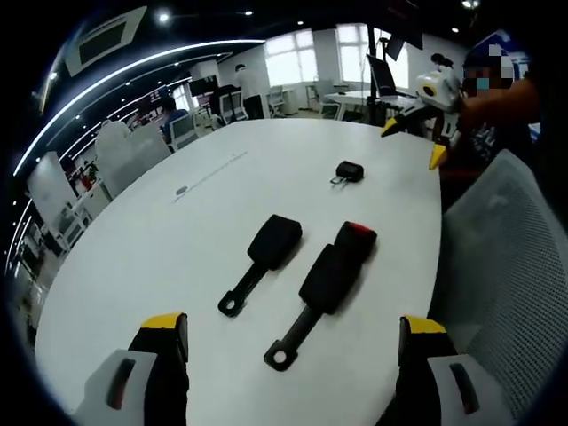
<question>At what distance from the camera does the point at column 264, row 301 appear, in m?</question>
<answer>0.215 metres</answer>
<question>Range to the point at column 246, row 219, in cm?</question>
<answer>32.2 centimetres</answer>
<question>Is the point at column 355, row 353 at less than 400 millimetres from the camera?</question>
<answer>yes</answer>
